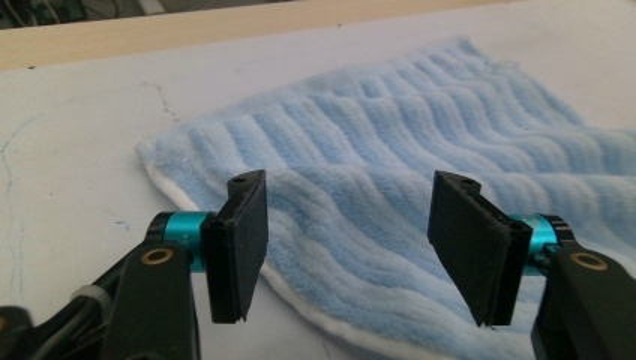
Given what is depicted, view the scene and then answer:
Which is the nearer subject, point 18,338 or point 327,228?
point 18,338

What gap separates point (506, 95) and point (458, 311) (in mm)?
175

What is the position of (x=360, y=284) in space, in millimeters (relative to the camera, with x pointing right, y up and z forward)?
(18, -44, 139)

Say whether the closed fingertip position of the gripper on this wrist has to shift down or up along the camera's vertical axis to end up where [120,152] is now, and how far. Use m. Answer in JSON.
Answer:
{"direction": "up", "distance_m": 0.021}

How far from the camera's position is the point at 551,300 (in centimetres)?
6.6

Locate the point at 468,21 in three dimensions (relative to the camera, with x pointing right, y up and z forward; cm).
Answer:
(13.9, 14.7, 29.9)

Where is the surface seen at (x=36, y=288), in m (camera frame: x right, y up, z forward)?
(-0.103, -0.040, 0.118)

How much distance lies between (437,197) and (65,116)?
0.182m

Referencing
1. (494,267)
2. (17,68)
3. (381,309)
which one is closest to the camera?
(494,267)

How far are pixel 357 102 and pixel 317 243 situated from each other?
0.102 meters

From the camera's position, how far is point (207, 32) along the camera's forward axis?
0.747 feet

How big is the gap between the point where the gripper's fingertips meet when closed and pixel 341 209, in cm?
4.3

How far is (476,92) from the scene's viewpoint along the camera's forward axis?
0.773 ft

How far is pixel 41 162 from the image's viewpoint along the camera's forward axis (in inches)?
5.82

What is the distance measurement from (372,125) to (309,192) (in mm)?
69

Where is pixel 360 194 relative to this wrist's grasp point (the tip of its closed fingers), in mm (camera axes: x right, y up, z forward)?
(11, 1, 44)

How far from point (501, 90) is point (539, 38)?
0.116m

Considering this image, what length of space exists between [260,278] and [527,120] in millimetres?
210

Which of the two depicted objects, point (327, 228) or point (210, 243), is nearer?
point (210, 243)

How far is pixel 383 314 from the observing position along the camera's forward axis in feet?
0.436

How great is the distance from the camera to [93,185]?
0.145m

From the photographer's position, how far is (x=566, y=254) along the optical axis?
6.5cm

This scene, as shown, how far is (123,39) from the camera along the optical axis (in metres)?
0.210

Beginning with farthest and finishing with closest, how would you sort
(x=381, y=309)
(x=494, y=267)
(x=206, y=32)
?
(x=206, y=32) > (x=381, y=309) > (x=494, y=267)

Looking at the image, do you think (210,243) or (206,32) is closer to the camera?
(210,243)

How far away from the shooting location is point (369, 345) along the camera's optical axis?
0.410 feet

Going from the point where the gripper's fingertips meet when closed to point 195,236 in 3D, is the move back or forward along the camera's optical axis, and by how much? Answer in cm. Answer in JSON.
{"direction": "back", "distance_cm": 3.9}
